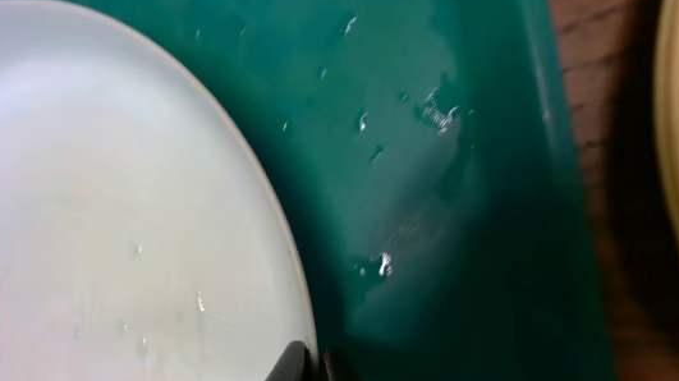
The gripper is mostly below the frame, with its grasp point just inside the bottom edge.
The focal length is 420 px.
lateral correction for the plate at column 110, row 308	Left.
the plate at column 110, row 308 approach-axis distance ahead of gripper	3.0 cm.
